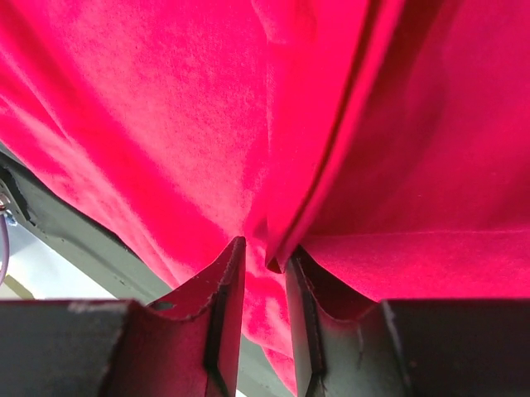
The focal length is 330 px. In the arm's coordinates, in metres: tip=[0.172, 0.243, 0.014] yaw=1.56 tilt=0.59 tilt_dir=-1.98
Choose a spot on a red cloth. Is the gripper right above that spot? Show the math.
Red cloth: at (356, 130)
Where the gripper would land: (267, 240)
Error right in the image ≈ 0.032 m
Error up in the image ≈ 0.063 m
Image right, in the arm's axes = (cos(yaw), sin(yaw)) = (cos(1.56), sin(1.56)) = (0.011, 1.000)
Image up, in the arm's axes = (-sin(yaw), cos(yaw)) = (-1.000, 0.011)
Move = error right × image right + error up × image up = 0.032 × (0.011, 1.000) + 0.063 × (-1.000, 0.011) = (-0.063, 0.033) m
New position = tip + move = (0.172, 0.243) + (-0.063, 0.033) = (0.109, 0.276) m
Distance to move = √((-0.063)² + 0.033²) = 0.071 m
Lined up (within 0.02 m)? 0.071 ≥ 0.02, so no
